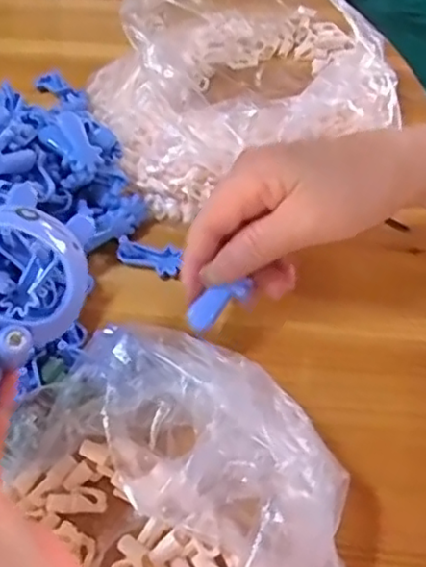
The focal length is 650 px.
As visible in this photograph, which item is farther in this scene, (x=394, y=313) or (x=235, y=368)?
(x=394, y=313)

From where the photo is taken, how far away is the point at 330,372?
1.069 ft

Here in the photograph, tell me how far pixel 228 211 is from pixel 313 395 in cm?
9.9

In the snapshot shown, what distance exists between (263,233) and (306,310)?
0.209 ft

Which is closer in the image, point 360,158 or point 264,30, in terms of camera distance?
point 360,158

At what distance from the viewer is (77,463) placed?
30.1cm

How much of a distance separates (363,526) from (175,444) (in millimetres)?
87

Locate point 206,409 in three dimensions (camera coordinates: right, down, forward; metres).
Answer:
(-0.003, 0.055, 0.290)

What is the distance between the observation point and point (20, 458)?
296 mm

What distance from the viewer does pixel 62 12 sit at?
561 millimetres

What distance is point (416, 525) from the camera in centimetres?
28.0

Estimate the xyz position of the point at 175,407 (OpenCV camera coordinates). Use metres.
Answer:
(-0.017, 0.056, 0.297)

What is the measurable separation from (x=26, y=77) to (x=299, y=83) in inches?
8.48

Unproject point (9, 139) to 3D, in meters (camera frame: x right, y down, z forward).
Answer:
(-0.115, -0.081, 0.358)

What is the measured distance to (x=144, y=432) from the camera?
302mm

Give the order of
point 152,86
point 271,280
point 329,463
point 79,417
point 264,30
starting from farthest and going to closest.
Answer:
1. point 264,30
2. point 152,86
3. point 271,280
4. point 79,417
5. point 329,463

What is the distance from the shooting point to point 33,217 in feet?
0.854

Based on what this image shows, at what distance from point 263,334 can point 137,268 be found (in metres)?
0.083

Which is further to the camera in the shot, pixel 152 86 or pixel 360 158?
pixel 152 86

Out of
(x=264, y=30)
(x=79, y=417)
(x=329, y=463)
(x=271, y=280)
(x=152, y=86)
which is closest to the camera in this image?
(x=329, y=463)

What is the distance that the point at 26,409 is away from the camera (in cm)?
30.4

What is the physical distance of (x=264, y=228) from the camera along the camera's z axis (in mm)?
304

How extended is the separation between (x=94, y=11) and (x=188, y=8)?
146 mm
